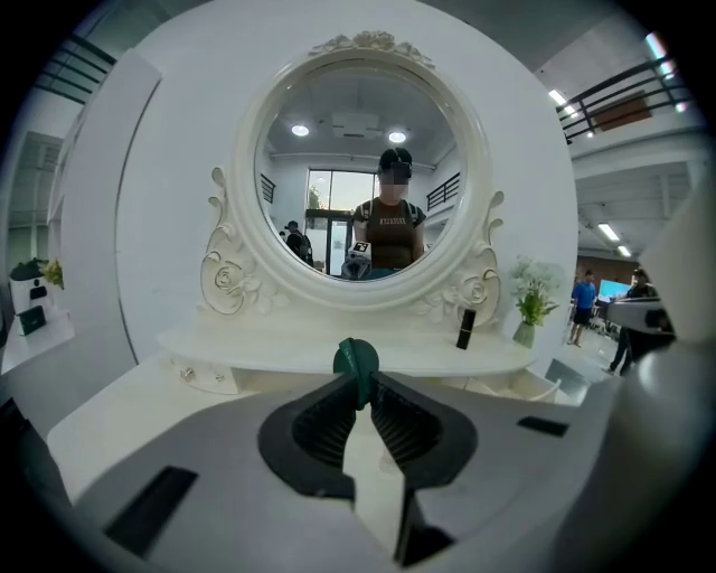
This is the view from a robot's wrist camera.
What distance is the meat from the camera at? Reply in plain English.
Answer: I can't find the meat in this picture.
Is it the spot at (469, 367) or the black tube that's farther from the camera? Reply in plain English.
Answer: The black tube is the more distant one.
